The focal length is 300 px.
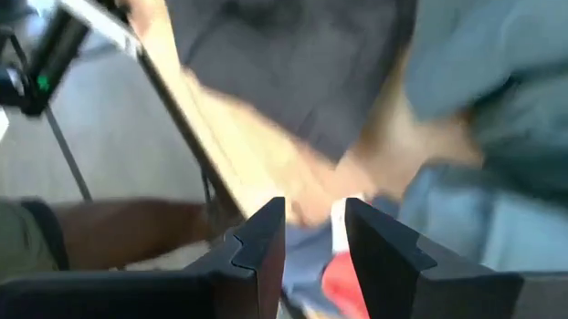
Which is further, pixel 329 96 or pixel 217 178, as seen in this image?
pixel 217 178

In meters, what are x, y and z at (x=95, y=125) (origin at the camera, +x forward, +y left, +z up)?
(1.695, 1.080, 0.196)

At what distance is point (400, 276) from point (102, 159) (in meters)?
1.922

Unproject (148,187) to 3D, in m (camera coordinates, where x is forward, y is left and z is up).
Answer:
(1.506, 0.689, -0.142)

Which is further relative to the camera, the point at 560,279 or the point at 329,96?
the point at 329,96

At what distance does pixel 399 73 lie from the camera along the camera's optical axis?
0.258 meters

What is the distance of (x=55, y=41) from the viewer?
489mm

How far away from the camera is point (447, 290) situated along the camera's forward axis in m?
0.049

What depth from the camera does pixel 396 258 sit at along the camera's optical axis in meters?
0.066

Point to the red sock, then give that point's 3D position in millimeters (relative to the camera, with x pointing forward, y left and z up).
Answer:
(343, 285), at (256, -52, -110)

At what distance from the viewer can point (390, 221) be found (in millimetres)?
83

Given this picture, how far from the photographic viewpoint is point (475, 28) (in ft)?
0.517

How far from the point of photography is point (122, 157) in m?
1.591

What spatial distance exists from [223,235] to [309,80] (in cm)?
18.3

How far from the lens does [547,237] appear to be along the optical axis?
0.401 ft

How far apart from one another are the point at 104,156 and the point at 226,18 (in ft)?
5.595

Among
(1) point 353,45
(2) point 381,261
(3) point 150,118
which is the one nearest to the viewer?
(2) point 381,261

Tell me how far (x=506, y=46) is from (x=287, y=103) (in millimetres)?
132
